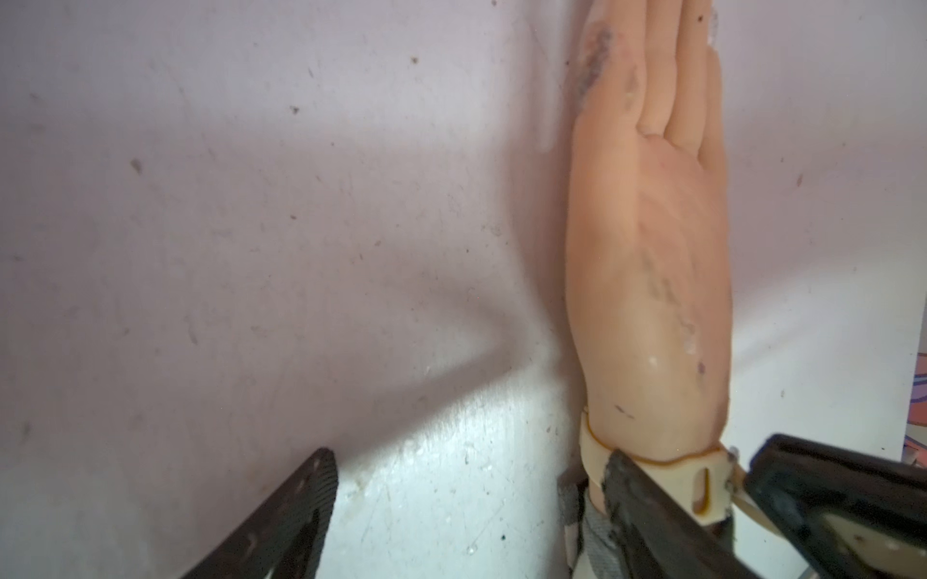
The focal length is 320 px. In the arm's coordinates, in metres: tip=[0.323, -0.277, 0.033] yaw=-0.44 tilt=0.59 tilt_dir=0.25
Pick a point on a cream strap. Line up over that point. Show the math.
Cream strap: at (671, 470)
Going straight down, the gripper lands at: (438, 435)
Error right in the picture ≈ 0.062 m
Error up in the picture ≈ -0.006 m
Picture right, in the arm's axes = (cos(yaw), sin(yaw)) = (cos(-0.44), sin(-0.44)) = (0.905, -0.426)
Picture up, in the arm's axes = (-sin(yaw), cos(yaw)) = (0.426, 0.905)
Move = error right × picture right + error up × picture up = 0.062 × (0.905, -0.426) + (-0.006) × (0.426, 0.905) = (0.054, -0.032) m
New position = tip + move = (0.323, -0.277) + (0.054, -0.032) = (0.377, -0.309) m
Length of the move = √(0.054² + (-0.032)²) = 0.063 m
Lined up before the move (within 0.02 m)? 0.063 ≥ 0.02, so no
